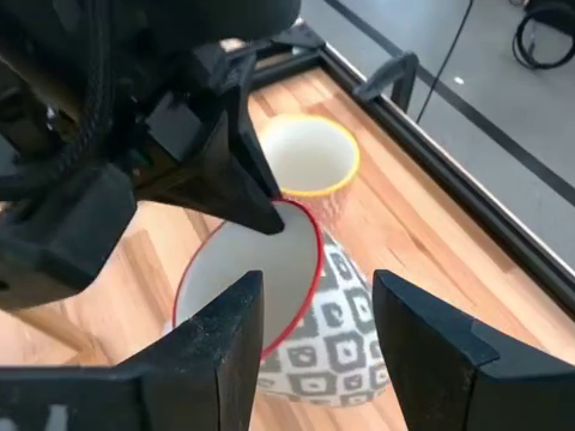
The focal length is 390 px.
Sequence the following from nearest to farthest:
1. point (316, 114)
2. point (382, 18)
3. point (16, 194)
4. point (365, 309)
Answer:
point (16, 194), point (365, 309), point (316, 114), point (382, 18)

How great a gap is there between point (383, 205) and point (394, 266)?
7.3 cm

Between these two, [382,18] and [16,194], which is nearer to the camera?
[16,194]

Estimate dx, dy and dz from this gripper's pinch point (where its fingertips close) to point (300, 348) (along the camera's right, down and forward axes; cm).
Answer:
(-0.5, 3.4, 4.4)

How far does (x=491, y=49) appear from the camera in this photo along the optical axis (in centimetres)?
204.7

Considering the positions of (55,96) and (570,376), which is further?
(55,96)

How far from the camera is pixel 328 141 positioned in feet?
1.137

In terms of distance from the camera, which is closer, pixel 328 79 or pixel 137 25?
pixel 137 25

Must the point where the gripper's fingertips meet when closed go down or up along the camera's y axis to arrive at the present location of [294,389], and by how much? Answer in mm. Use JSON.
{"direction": "down", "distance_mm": 55}

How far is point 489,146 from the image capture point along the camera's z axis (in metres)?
1.655

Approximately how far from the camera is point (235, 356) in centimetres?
6.9

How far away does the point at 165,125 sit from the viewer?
0.136 meters

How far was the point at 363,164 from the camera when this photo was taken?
0.451 m

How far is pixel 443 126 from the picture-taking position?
1734 millimetres

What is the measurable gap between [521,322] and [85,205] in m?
0.369

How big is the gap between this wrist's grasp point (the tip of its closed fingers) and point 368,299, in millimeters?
81

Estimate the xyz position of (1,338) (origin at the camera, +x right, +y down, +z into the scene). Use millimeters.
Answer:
(-257, 110, 344)

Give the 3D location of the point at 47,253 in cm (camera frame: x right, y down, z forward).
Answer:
(-5.5, 0.9, 8.9)

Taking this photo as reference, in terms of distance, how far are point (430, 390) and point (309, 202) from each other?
0.233 metres

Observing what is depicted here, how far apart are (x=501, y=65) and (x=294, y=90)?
1901 millimetres

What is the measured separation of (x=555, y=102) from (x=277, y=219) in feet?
6.917

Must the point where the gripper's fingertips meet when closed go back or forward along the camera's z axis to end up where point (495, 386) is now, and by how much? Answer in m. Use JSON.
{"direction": "back", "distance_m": 0.054}

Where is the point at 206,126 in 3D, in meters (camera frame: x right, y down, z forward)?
(-0.031, -0.035, 0.151)

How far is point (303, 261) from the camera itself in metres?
0.198

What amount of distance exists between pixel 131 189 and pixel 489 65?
7.487 feet

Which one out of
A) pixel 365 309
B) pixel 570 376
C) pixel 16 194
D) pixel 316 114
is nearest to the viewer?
pixel 570 376

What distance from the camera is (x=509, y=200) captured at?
1.498 meters
